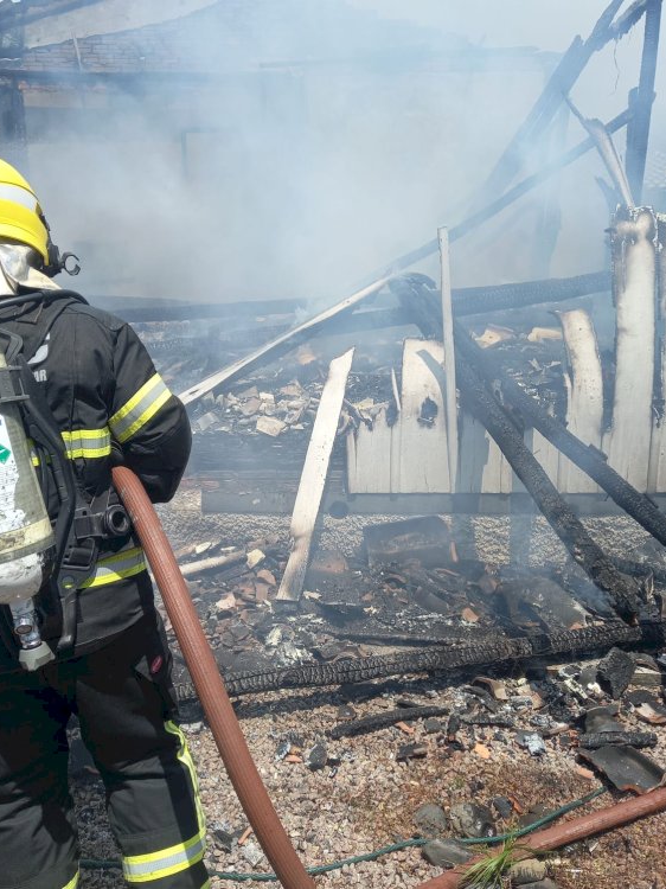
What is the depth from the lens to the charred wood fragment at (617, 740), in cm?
325.0
